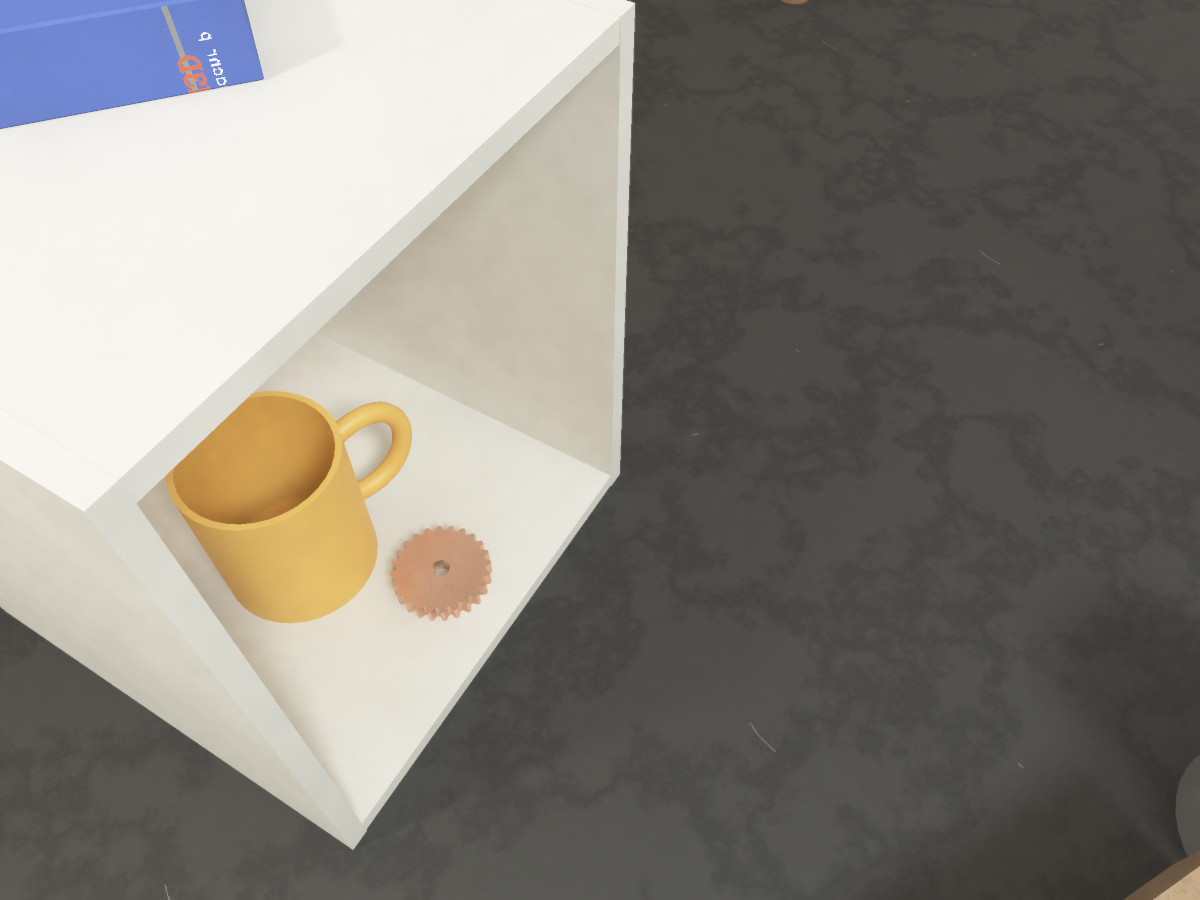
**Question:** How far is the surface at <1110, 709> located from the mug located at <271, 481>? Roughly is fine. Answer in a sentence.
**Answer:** It's about 17 inches.

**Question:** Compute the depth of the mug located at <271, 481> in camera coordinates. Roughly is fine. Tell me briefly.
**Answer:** 19 inches or so.

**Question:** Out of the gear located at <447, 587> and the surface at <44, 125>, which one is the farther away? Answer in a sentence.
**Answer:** My answer is the gear located at <447, 587>.

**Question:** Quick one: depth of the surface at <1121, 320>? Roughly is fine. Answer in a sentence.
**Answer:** It's 24 inches away.

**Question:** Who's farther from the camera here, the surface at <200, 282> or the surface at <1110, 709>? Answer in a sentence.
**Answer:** The more distant is the surface at <1110, 709>.

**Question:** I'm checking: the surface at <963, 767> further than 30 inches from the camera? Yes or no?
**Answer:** no

